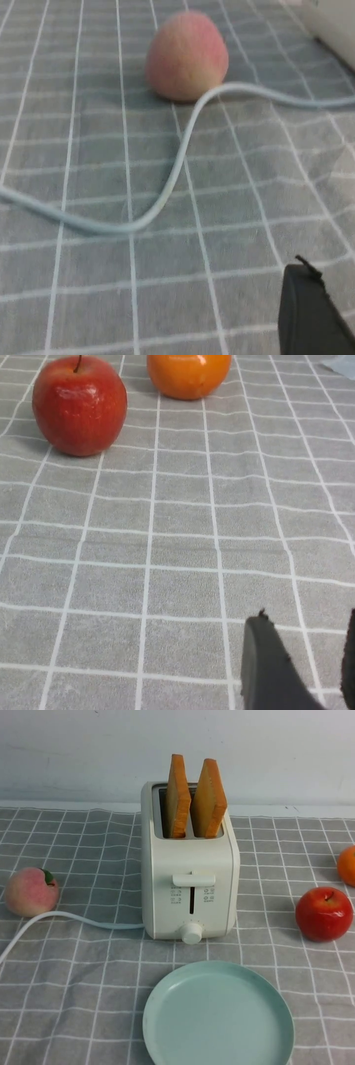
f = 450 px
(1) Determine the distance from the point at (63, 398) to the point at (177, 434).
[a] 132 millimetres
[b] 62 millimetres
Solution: [a] 132 millimetres
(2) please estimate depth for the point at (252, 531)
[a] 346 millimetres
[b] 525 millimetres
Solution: [a] 346 millimetres
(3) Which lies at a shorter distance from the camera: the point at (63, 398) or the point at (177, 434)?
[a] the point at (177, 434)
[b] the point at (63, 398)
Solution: [b] the point at (63, 398)
